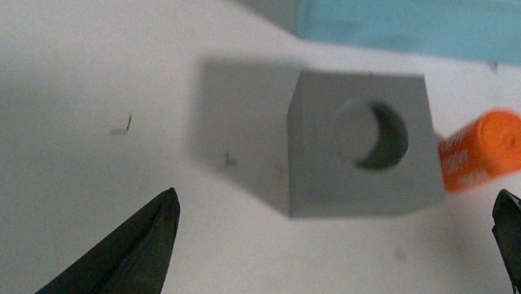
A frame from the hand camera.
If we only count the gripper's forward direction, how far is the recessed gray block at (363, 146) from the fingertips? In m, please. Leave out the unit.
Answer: 0.137
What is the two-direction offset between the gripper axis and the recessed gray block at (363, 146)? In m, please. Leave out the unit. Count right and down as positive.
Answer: [0.039, 0.081]
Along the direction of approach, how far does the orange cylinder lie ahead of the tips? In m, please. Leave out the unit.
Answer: 0.134
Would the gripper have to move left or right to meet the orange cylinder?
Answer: right
